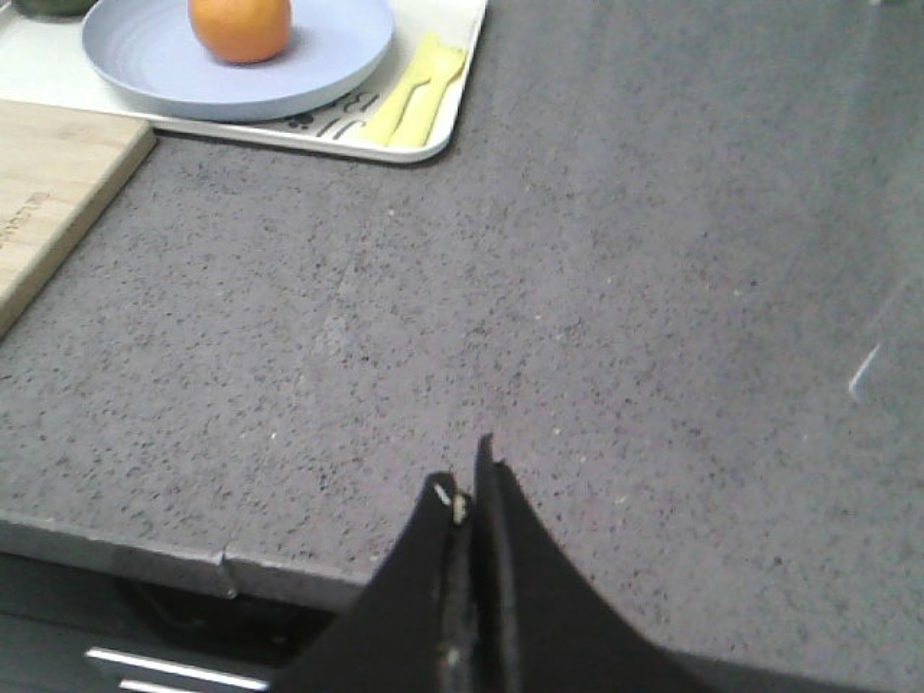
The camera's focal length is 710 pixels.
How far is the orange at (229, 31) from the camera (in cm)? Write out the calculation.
Physical size ≈ 6.7 cm
Edges: (195, 31), (290, 31)
Apparent size = 290 - 195 = 95 px
Depth = focal length * physical size / apparent size = 710 * 6.7 / 95 = 50.1 cm
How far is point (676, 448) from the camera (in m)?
0.34
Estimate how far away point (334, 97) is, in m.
0.50
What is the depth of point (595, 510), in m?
0.32
